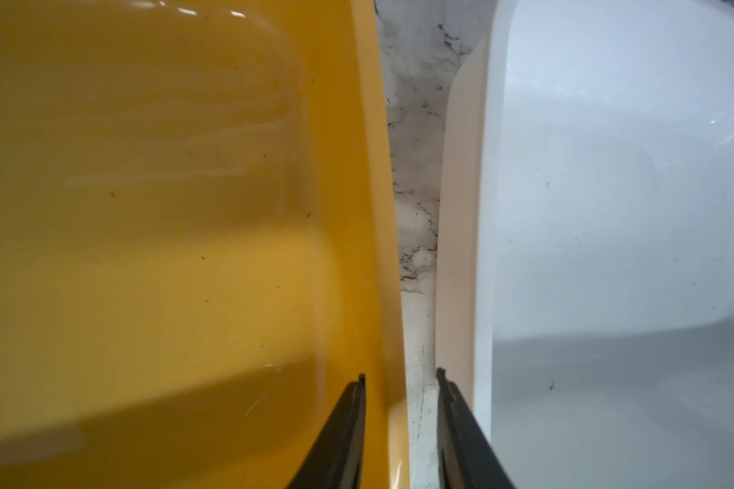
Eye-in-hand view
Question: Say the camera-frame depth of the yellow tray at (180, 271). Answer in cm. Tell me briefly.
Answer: Around 13.5 centimeters.

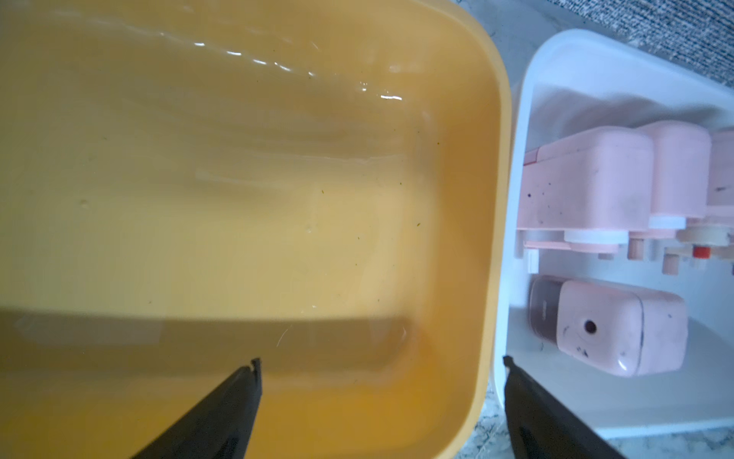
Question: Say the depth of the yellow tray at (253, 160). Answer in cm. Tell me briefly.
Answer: Around 17.5 centimeters.

